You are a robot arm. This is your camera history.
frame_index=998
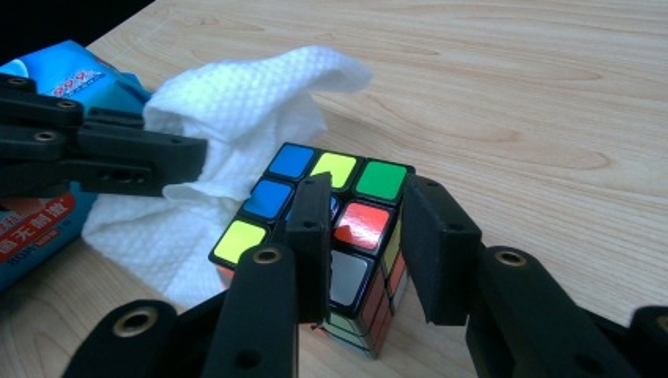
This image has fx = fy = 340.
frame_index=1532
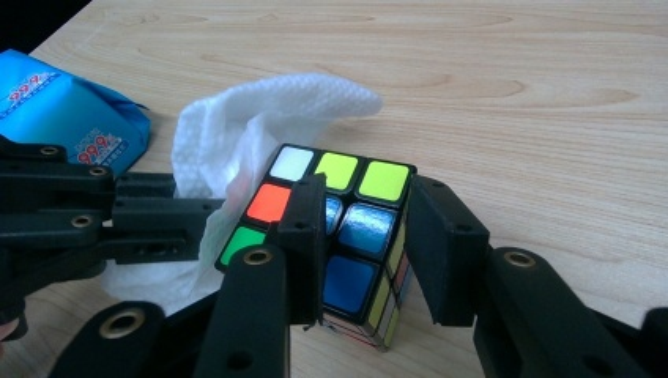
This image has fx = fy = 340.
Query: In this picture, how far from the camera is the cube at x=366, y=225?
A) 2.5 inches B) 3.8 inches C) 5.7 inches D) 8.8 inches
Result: B
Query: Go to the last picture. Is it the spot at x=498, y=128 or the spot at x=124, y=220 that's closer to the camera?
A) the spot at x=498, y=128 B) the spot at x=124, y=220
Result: B
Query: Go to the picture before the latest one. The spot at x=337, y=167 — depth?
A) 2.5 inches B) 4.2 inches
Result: B
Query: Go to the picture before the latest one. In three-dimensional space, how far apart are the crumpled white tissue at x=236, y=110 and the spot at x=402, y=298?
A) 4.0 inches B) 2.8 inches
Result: A
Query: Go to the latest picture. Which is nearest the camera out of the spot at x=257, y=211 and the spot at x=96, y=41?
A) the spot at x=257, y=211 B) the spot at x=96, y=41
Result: A
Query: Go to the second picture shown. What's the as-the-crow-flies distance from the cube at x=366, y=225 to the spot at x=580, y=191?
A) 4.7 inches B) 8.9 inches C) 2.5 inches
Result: A
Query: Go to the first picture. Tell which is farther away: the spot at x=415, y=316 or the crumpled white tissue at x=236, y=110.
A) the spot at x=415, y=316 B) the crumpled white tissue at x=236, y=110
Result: A
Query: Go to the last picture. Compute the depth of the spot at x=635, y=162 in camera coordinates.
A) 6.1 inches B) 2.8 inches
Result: A
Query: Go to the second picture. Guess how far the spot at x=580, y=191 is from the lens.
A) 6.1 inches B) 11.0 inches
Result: A
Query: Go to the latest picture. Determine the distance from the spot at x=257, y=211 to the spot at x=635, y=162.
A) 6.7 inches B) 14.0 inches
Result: A
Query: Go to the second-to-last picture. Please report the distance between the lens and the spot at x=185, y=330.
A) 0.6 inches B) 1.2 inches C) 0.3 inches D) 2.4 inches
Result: D
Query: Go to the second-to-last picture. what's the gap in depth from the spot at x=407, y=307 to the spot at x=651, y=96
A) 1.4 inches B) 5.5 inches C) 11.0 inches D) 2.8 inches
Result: A
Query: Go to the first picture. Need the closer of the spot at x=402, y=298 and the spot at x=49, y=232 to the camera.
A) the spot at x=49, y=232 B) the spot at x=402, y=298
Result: B
